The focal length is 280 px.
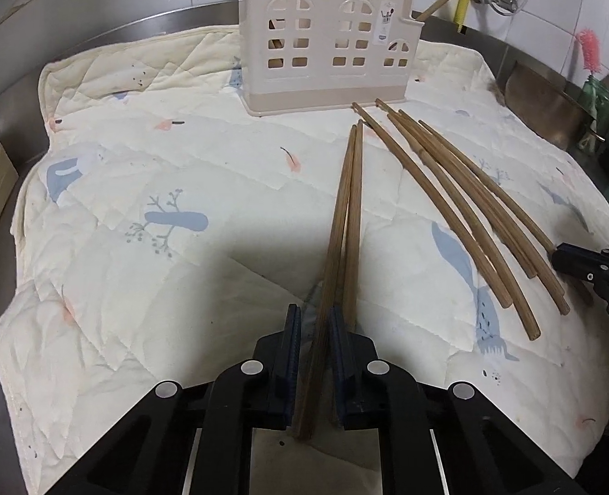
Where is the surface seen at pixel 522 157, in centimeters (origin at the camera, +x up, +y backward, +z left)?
(10.8, -24.8, -26.2)

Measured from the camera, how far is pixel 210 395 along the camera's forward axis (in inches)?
2.44

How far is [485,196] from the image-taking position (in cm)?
18.6

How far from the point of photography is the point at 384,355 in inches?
4.83

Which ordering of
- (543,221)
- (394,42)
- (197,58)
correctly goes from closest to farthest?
(543,221), (394,42), (197,58)

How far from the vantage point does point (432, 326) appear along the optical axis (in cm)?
13.1

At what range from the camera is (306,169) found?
0.200 metres

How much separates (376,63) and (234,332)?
276 millimetres

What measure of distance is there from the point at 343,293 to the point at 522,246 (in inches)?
5.59

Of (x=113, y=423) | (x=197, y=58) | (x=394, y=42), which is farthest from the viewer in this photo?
(x=197, y=58)

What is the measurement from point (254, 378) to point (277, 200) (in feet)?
0.421

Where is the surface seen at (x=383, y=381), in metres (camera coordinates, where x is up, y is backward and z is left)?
(-0.036, -0.067, -0.021)

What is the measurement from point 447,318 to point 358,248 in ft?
0.213

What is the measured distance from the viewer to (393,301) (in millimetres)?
140

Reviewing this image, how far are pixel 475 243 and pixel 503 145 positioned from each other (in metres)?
0.197

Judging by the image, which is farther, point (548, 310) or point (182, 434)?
point (548, 310)

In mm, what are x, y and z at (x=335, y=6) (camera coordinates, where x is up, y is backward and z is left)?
(207, -172, -24)

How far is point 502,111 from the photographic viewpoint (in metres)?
0.334

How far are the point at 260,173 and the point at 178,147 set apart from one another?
85mm

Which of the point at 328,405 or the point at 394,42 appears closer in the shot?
the point at 328,405

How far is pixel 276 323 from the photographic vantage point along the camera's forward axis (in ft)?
0.430

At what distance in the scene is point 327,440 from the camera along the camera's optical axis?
9.9cm
